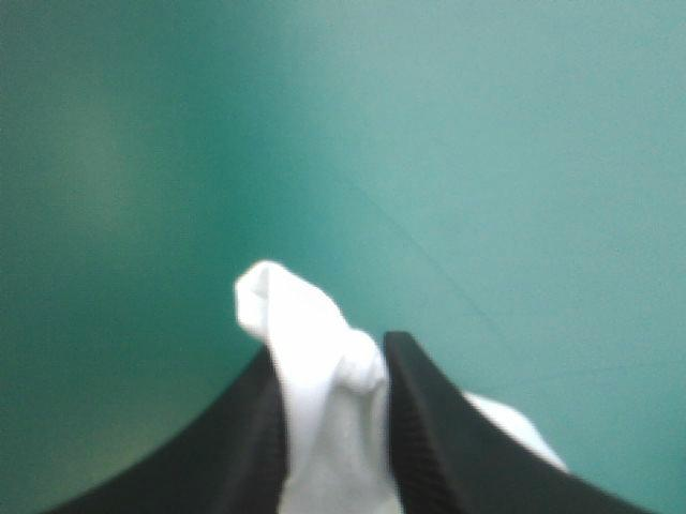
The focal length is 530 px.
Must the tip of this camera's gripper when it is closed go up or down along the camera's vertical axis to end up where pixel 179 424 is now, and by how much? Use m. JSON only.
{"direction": "down", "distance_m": 0.057}

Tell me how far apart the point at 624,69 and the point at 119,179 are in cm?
26.3

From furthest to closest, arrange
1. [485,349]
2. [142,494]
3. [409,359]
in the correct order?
[485,349] > [409,359] > [142,494]

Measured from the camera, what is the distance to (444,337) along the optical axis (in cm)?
24.5

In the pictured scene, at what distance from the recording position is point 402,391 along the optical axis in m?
0.098

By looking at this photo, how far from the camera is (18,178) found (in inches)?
10.93

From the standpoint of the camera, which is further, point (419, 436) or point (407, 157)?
point (407, 157)

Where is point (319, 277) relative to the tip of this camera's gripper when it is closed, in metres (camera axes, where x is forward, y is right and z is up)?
(0.135, -0.011, 0.009)

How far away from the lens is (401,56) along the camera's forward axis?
0.281 meters

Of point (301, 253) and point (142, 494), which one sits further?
point (301, 253)

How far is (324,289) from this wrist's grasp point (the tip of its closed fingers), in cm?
13.4

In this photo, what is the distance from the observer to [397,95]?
27.6cm

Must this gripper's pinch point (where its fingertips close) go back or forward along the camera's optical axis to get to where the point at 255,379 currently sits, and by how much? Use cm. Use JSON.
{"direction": "back", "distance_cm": 2.7}

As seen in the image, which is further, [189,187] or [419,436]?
[189,187]

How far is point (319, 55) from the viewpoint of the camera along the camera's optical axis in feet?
0.933

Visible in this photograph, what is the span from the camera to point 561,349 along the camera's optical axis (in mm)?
240

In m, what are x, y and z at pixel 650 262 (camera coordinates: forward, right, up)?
(0.247, 0.144, -0.015)

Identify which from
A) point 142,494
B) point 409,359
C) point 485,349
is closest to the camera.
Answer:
point 142,494

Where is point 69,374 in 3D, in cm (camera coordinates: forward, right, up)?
(25.1, -12.6, -6.8)

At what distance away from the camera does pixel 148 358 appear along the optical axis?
9.89 inches

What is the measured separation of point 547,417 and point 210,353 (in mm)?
154

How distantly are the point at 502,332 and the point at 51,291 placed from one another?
216 mm

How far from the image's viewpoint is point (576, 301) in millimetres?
245

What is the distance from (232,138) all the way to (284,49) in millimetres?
57

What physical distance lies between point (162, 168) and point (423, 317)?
15.2 centimetres

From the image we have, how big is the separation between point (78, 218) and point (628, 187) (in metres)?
0.271

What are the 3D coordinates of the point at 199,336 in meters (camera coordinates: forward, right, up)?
(0.252, -0.066, -0.050)
